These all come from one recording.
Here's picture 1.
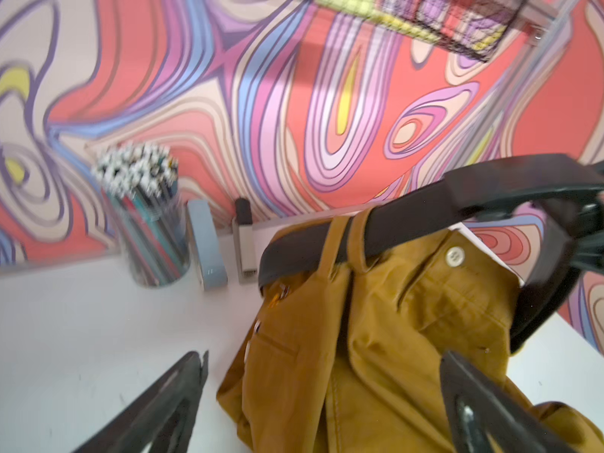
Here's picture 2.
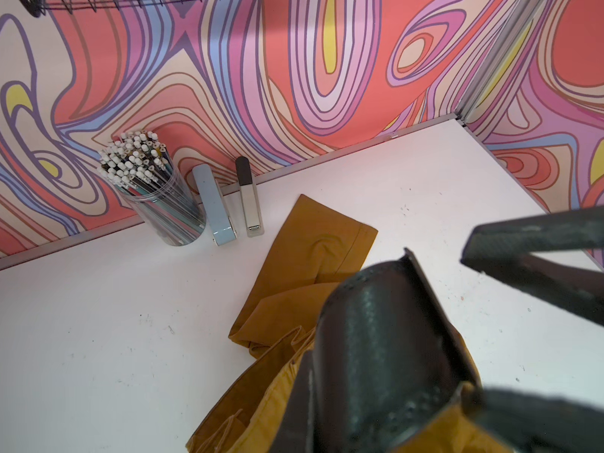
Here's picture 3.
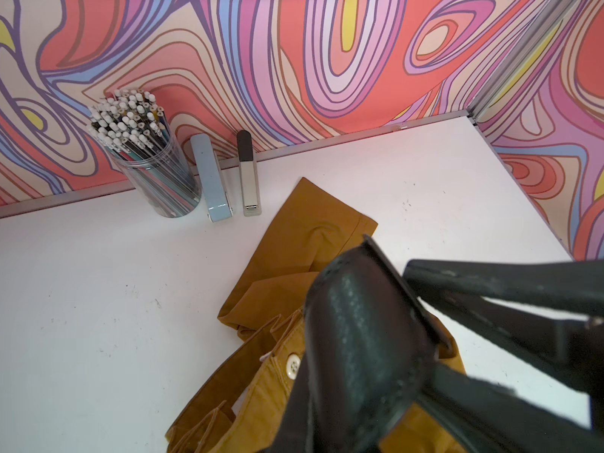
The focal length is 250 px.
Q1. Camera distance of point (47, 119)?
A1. 0.38m.

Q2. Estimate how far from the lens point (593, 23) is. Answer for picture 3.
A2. 0.45m.

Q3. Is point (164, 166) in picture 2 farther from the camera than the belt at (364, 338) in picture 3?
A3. Yes.

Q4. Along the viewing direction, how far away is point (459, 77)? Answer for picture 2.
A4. 0.63m.

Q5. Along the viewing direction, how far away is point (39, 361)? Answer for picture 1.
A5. 0.32m.

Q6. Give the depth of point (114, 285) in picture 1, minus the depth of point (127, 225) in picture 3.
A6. -0.07m.

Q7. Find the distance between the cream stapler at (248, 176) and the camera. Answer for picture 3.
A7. 0.48m.

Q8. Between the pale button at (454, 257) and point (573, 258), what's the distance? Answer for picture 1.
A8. 0.07m.

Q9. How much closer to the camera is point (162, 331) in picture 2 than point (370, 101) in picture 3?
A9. 0.14m.

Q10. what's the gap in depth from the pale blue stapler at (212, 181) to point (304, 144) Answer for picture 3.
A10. 0.14m.

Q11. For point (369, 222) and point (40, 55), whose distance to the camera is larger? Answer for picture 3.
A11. Point (369, 222).

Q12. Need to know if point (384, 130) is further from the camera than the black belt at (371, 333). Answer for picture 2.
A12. Yes.

